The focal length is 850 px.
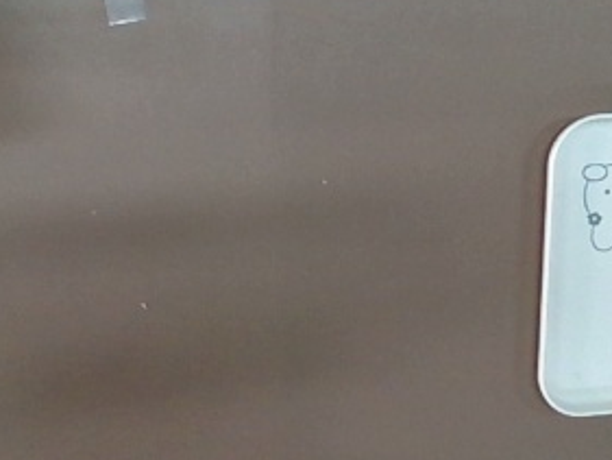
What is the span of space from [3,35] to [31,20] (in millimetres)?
20

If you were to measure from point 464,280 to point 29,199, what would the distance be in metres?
0.303

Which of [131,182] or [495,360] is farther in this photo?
[495,360]

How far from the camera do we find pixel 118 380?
572 mm

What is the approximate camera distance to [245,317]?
579 mm

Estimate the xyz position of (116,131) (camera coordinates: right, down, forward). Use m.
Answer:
(-0.123, -0.063, 0.541)

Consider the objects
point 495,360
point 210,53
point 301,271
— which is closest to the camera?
point 210,53

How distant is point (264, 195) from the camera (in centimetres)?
56.6

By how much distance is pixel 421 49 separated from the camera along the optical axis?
566 mm

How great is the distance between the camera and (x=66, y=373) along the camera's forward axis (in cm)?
56.4

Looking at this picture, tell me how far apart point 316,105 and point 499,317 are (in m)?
0.201

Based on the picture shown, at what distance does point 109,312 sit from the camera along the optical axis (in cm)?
56.2

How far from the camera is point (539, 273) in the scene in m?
0.611

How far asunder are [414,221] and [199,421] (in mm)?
205

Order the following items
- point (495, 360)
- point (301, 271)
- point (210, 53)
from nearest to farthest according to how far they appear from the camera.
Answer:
point (210, 53) → point (301, 271) → point (495, 360)

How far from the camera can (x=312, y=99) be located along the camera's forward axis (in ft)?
1.835

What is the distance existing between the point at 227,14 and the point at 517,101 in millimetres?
203

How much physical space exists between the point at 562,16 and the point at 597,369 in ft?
0.830

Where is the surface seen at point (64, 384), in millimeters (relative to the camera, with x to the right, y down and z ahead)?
(-166, 106, 565)

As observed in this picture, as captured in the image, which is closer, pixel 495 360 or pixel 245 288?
pixel 245 288

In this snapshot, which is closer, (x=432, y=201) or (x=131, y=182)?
(x=131, y=182)

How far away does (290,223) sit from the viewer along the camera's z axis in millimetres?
572

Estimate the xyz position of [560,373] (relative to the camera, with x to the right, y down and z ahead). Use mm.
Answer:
(184, 105, 625)
